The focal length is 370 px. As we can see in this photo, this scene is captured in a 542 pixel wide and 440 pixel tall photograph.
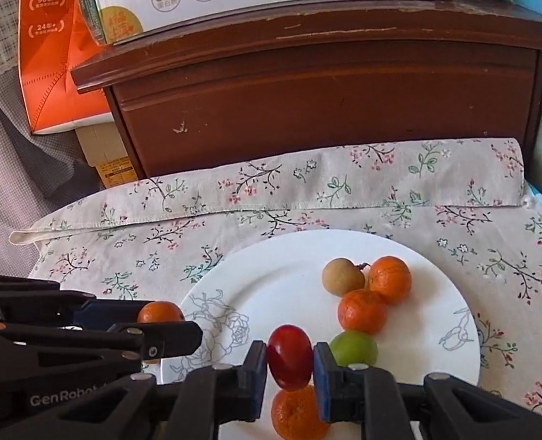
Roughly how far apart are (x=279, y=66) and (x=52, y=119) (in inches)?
13.44

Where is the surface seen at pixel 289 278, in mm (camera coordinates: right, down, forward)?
(14, 44, 280)

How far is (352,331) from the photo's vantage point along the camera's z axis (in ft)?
0.68

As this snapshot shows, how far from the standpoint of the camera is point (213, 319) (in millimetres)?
254

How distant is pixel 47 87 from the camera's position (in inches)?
17.00

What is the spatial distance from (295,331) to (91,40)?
1.565 feet

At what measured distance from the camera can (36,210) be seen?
1.638ft

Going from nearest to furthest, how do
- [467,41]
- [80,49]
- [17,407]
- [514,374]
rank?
[17,407] → [514,374] → [467,41] → [80,49]

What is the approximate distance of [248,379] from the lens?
0.324 feet

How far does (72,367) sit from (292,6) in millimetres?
332

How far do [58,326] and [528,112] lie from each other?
17.80 inches

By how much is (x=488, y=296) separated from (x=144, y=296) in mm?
275

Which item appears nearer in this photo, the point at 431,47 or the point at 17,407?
the point at 17,407

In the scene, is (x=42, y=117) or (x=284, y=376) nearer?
(x=284, y=376)

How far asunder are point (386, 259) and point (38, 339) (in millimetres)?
209

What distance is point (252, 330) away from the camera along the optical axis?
0.816 ft

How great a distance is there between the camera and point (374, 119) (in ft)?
1.14

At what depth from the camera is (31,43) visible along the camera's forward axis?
0.41m

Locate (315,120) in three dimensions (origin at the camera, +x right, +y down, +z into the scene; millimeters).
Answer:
(42, -97, 354)

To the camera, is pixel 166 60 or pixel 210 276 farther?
pixel 166 60

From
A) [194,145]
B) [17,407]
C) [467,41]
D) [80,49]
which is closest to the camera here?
[17,407]

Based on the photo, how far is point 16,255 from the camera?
528 mm

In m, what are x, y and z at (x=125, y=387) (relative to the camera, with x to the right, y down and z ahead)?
(-0.036, 0.040, 0.079)
